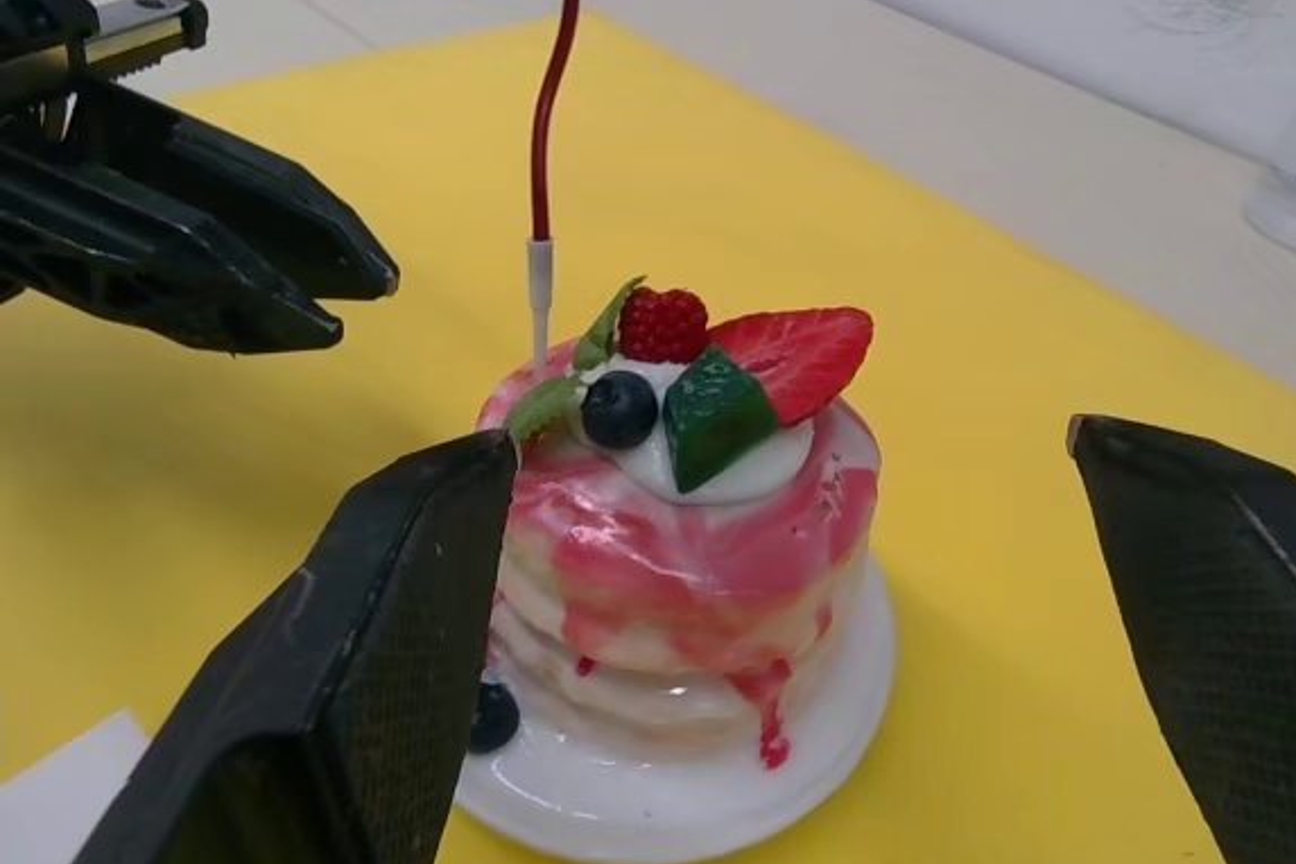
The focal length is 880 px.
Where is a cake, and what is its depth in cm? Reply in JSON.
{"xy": [686, 548], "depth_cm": 15.6}
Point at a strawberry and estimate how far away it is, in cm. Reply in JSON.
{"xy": [806, 351], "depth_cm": 17.6}
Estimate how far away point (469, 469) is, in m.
0.086
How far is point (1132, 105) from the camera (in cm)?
59.8
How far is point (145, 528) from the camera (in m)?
0.212
